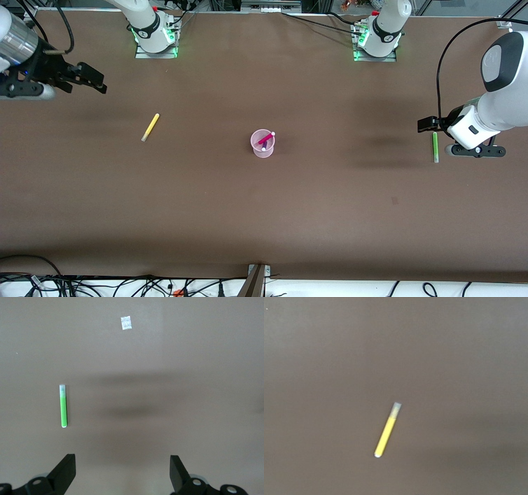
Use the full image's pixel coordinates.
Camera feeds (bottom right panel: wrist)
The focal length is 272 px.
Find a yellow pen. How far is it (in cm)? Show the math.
Pixel: (386, 430)
Edges: (377, 457), (398, 402)
Size in pixels = √((398 - 377)² + (457 - 402)²) = 59 px
Physical size ≈ 13.5 cm
Distance = focal length · physical size / size in pixels = 272 · 13.5 / 59 = 62.2 cm
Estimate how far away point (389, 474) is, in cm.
63.2
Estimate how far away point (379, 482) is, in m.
0.638
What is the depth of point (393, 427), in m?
0.611
